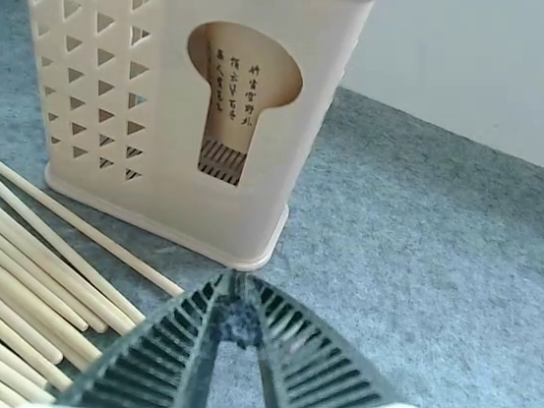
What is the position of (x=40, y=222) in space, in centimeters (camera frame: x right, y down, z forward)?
(-12.1, 1.0, 23.2)

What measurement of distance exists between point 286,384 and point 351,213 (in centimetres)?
23.5

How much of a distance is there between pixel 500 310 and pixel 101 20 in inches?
10.91

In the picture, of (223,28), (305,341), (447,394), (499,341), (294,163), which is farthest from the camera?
(499,341)

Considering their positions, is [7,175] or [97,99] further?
[7,175]

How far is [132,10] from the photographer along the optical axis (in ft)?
0.551

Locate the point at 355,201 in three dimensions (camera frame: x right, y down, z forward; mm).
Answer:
(61, -2, 324)

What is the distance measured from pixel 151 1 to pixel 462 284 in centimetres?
24.7

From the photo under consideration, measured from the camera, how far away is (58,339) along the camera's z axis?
0.194 m

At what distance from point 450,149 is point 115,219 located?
1.007 feet

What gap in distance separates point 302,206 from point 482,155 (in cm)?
21.9

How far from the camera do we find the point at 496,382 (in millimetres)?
244

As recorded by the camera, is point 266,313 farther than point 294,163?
No

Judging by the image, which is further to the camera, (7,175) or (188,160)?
(7,175)

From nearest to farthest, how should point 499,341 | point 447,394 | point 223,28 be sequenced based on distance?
point 223,28 < point 447,394 < point 499,341

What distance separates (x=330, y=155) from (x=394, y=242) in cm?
9.1

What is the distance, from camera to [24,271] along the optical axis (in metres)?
0.211

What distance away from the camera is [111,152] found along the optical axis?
0.719ft

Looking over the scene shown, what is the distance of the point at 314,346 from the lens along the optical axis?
0.311 feet

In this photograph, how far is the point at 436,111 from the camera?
1.432 ft

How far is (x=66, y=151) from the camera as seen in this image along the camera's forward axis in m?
0.227

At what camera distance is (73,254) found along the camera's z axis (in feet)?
0.738

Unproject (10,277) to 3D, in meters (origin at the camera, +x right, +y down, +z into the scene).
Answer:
(-0.121, 0.034, 0.205)
